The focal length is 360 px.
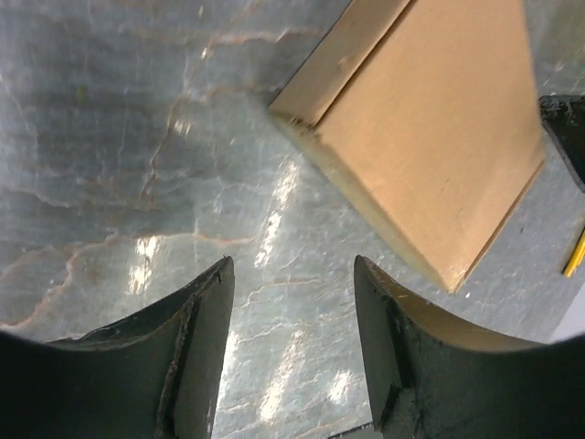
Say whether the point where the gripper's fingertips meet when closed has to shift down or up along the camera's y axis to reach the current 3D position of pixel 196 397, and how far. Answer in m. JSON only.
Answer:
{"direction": "down", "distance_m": 0.028}

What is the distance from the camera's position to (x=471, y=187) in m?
0.223

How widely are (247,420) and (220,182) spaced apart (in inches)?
6.91

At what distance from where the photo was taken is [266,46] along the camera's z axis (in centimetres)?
15.1

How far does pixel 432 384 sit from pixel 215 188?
12.6cm

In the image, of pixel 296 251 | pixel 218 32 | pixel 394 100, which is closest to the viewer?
pixel 218 32

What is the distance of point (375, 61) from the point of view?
0.476 ft

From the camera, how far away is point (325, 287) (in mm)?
236

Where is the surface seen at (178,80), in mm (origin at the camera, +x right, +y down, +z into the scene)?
(-46, -54, 137)

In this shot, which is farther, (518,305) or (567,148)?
(518,305)

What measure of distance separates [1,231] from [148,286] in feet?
0.195

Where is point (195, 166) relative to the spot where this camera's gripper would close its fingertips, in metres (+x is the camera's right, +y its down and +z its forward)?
(-0.042, -0.042, 0.005)

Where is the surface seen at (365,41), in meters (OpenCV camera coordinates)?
(0.027, -0.072, 0.143)

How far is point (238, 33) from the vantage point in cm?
14.2

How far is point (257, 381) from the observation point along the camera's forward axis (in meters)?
0.235

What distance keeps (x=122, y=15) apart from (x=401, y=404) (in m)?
0.144

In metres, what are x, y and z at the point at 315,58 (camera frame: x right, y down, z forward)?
(0.008, -0.069, 0.153)

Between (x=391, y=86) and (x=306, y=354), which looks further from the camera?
(x=306, y=354)

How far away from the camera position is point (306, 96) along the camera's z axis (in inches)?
5.74

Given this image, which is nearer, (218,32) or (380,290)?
(380,290)

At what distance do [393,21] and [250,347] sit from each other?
18.8 cm

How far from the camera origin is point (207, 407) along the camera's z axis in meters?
0.107

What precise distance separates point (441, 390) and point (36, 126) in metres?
0.139

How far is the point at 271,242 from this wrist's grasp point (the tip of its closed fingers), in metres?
0.048

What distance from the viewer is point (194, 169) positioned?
6.08 inches

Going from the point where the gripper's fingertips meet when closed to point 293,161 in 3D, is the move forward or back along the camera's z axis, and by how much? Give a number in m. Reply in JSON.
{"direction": "forward", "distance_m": 0.033}

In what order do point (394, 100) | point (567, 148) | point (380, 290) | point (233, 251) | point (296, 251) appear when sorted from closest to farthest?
point (380, 290) → point (394, 100) → point (233, 251) → point (296, 251) → point (567, 148)
